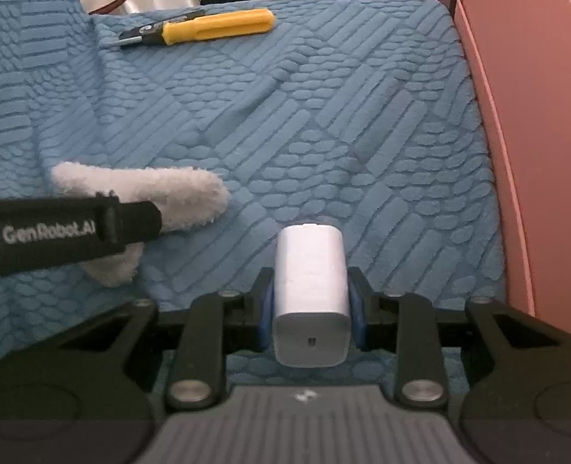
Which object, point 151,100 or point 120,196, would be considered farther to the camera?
point 151,100

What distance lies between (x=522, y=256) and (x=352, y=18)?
0.240 metres

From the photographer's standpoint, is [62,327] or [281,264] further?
[62,327]

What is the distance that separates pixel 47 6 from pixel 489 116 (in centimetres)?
39.7

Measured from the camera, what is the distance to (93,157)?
0.255 meters

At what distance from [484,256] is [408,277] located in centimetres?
4.2

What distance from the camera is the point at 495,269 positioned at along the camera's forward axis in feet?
0.586

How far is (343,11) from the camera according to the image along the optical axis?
0.300 meters

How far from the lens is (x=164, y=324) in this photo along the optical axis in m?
0.087

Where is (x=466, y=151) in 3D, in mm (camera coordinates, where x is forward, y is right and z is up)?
(217, 109, 46)

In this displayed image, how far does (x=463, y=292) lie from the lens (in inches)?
6.97

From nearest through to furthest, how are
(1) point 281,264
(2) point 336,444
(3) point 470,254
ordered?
(2) point 336,444 → (1) point 281,264 → (3) point 470,254

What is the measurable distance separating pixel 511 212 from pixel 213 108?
20.1cm

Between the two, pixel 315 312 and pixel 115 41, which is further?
pixel 115 41

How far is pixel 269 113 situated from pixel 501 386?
0.230 m

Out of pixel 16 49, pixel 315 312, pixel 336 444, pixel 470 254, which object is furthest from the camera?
pixel 16 49

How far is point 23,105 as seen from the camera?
283 mm

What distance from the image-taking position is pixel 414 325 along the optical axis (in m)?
0.080

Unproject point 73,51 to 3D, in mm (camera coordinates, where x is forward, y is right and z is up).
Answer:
(329, -219, 175)

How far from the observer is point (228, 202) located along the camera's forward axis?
222 millimetres

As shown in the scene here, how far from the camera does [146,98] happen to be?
0.280m

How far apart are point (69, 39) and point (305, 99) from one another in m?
0.267

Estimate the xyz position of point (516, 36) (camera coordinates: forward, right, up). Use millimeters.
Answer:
(161, 119, 98)
